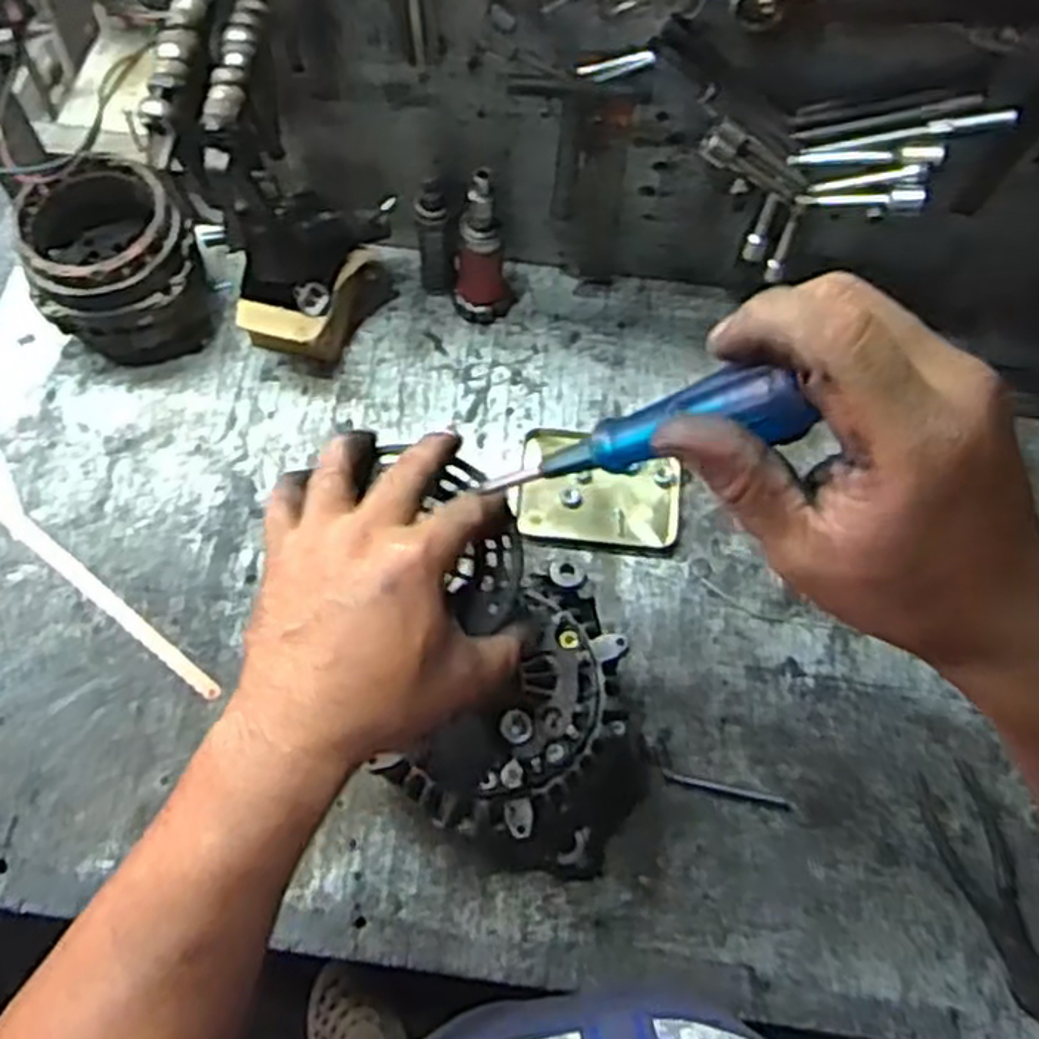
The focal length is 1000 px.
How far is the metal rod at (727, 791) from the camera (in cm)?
71.2
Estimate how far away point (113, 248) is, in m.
0.751
